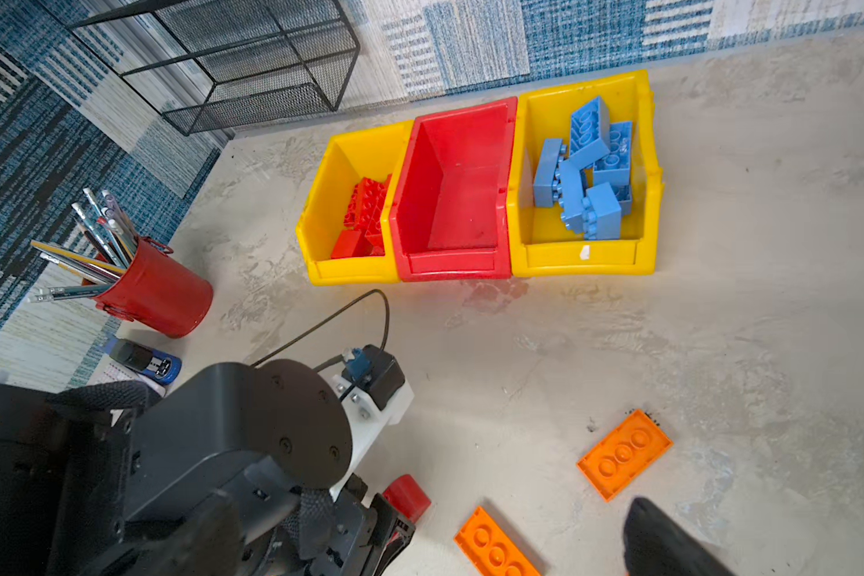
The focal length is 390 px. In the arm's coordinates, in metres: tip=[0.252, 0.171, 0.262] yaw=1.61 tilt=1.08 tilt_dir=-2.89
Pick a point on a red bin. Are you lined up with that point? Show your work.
Red bin: at (447, 219)
Going straight down, the gripper lands at: (553, 563)
Error right in the image: about -0.071 m
Error up in the image: about 0.334 m
Image right, in the arm's axes = (cos(yaw), sin(yaw)) = (cos(1.61), sin(1.61)) = (-0.039, 0.999)
Image up, in the arm's axes = (-sin(yaw), cos(yaw)) = (-0.999, -0.039)
Move = error right * image right + error up * image up = -0.071 * (-0.039, 0.999) + 0.334 * (-0.999, -0.039) = (-0.331, -0.084) m
New position = tip + move = (0.252, 0.171) + (-0.331, -0.084) = (-0.079, 0.087) m
Length of the move = sqrt((-0.331)^2 + (-0.084)^2) = 0.341 m
Lined up (within 0.02 m)? 0.341 >= 0.02, so no
